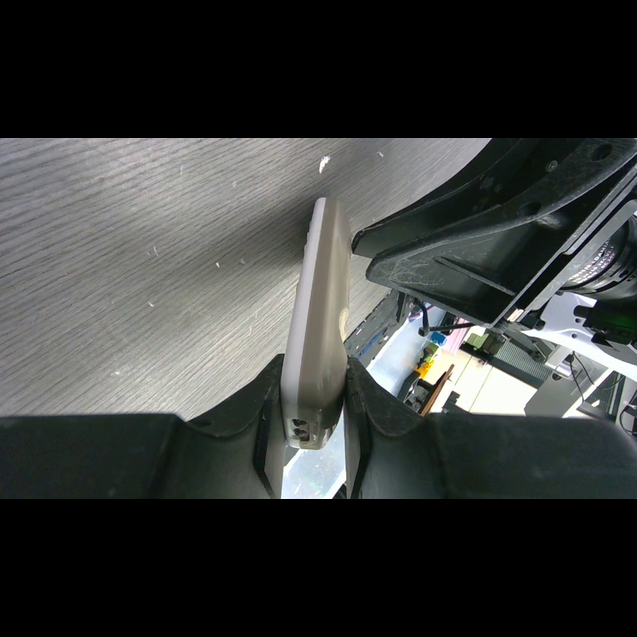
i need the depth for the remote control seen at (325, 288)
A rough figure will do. 13 cm, roughly.
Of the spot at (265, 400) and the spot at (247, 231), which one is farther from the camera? I think the spot at (247, 231).
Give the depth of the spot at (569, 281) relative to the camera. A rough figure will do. It's 20 cm away.
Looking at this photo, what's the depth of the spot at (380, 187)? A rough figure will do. Roughly 25 cm.
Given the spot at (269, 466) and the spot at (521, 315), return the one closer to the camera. The spot at (269, 466) is closest.
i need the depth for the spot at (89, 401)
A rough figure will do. Somewhere near 13 cm.
